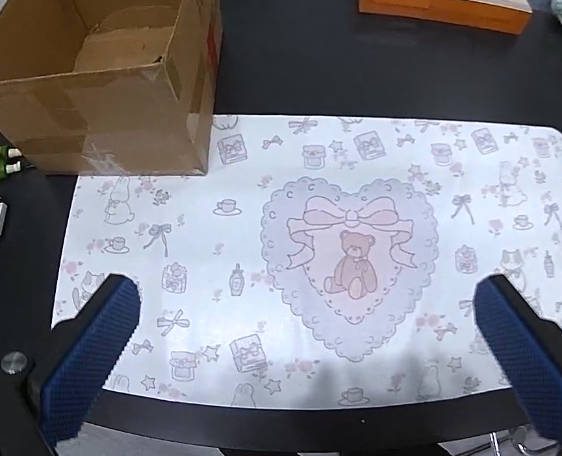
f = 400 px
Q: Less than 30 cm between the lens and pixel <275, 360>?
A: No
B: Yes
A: A
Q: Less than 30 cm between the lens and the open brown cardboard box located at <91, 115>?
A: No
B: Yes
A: A
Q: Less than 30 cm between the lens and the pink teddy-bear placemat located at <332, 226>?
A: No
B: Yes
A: A
